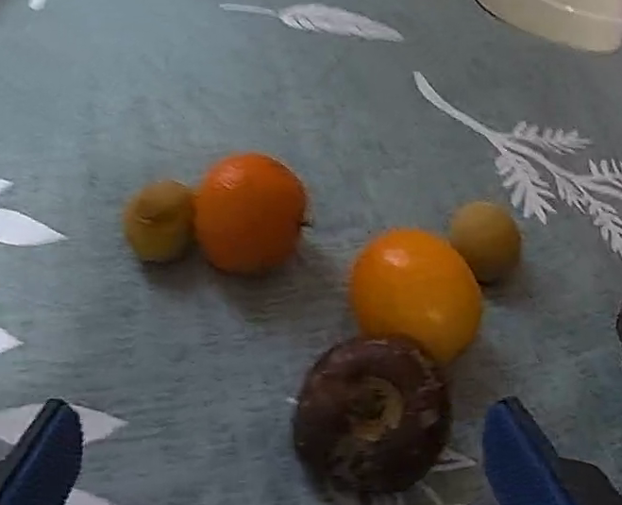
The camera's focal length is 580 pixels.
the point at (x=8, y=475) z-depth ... 78 millimetres
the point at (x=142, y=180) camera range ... 221 millimetres
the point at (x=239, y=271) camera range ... 186 millimetres
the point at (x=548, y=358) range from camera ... 181 millimetres
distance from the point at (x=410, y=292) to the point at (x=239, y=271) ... 57 millimetres
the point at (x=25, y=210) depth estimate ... 204 millimetres
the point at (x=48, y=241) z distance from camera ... 195 millimetres
